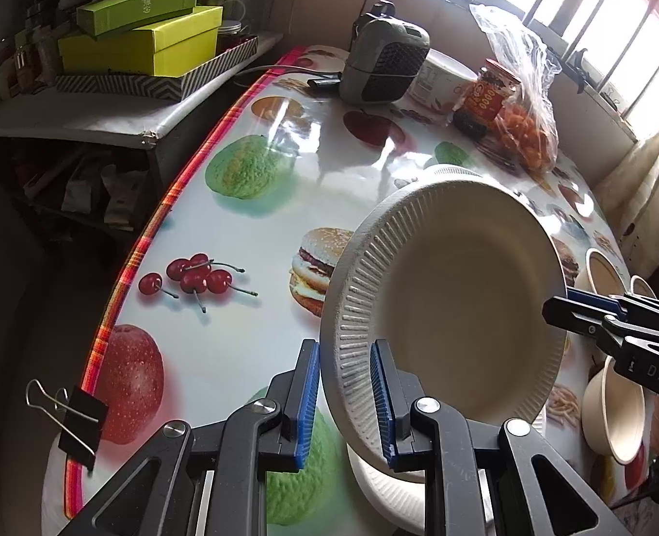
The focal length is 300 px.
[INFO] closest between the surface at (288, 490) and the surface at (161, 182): surface at (288, 490)
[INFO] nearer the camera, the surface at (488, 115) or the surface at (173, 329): surface at (173, 329)
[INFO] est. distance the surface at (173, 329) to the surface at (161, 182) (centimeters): 27.9
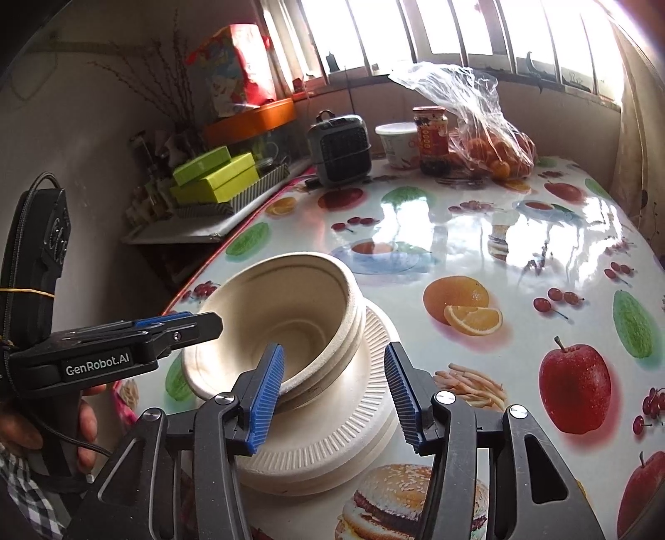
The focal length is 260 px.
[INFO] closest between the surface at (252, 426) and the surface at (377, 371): surface at (252, 426)
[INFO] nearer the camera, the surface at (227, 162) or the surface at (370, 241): surface at (370, 241)
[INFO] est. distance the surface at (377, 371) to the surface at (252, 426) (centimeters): 10.4
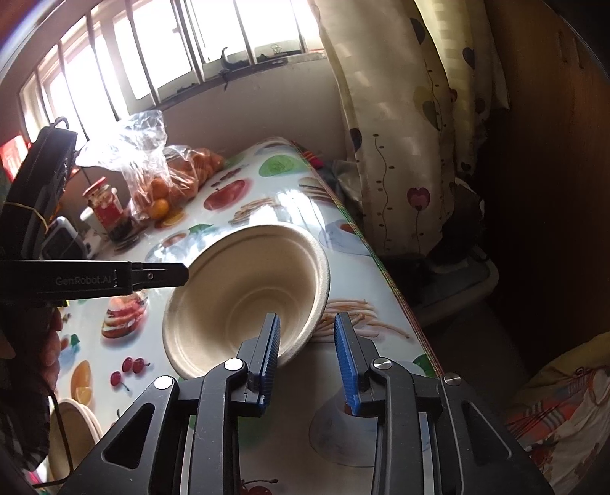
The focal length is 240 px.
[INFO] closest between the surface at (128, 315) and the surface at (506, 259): surface at (128, 315)
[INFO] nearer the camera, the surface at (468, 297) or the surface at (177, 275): surface at (177, 275)
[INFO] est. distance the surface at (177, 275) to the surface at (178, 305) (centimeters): 2.5
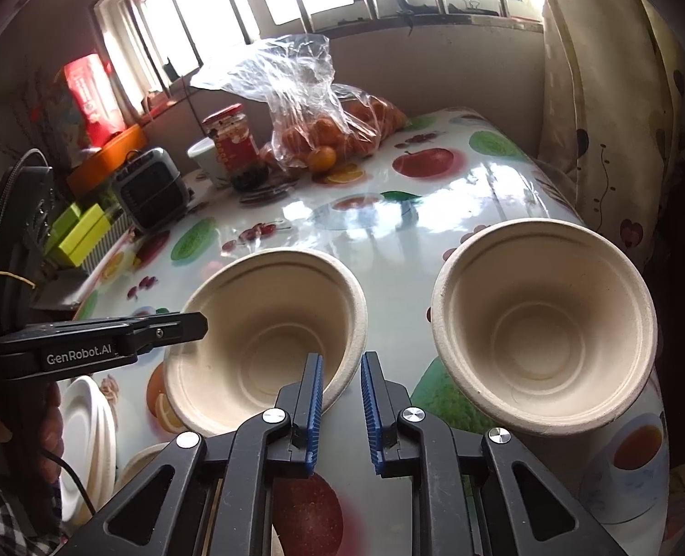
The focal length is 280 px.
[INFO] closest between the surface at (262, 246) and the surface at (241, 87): surface at (262, 246)
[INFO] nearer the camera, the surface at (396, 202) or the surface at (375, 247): surface at (375, 247)
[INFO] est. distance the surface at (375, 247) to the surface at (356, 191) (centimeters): 10.8
